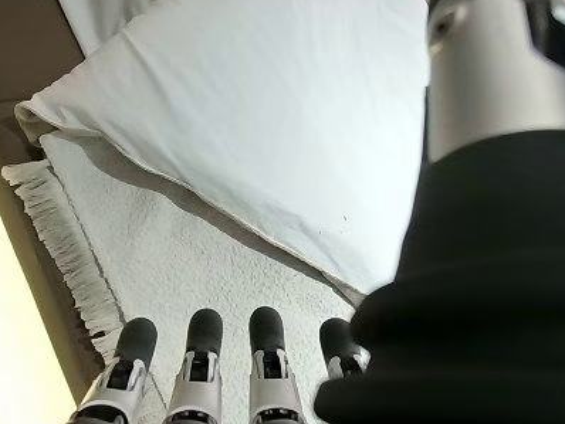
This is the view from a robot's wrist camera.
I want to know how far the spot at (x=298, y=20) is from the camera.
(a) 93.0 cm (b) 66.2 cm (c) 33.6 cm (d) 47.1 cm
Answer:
(b) 66.2 cm
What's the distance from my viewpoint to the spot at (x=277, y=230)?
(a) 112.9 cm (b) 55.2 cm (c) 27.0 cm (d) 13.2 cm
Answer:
(b) 55.2 cm
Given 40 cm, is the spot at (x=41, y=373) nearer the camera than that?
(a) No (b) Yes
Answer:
(a) No
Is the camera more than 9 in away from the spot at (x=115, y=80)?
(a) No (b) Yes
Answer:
(b) Yes
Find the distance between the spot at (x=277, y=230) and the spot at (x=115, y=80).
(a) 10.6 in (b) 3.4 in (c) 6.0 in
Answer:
(a) 10.6 in
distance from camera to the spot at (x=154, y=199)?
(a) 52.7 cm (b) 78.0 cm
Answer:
(a) 52.7 cm
